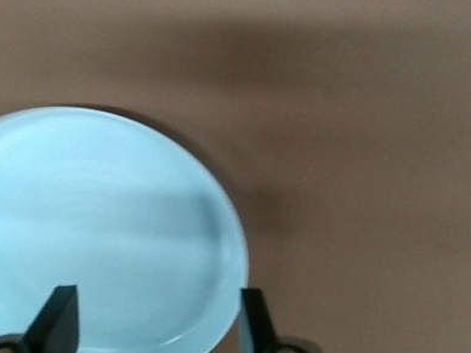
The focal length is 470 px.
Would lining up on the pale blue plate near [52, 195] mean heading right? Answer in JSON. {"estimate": false}
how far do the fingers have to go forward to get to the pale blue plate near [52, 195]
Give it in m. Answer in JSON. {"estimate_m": 0.113}
